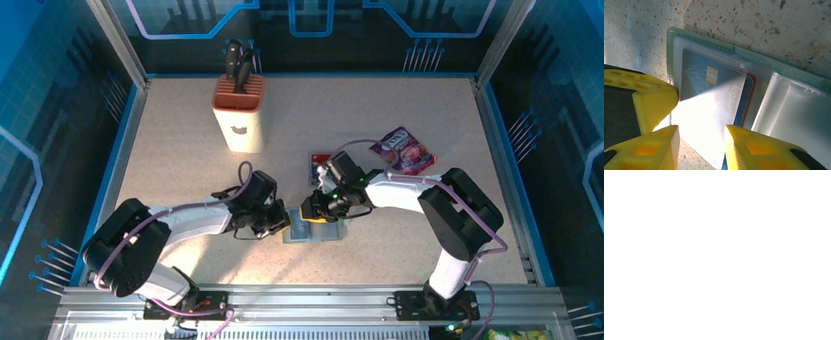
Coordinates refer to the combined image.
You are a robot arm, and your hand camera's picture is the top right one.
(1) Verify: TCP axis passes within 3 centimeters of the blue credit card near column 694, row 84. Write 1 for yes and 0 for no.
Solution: 1
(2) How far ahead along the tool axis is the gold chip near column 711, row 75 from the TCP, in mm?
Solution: 23 millimeters
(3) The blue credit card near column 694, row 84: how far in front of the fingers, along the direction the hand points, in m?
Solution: 0.032 meters
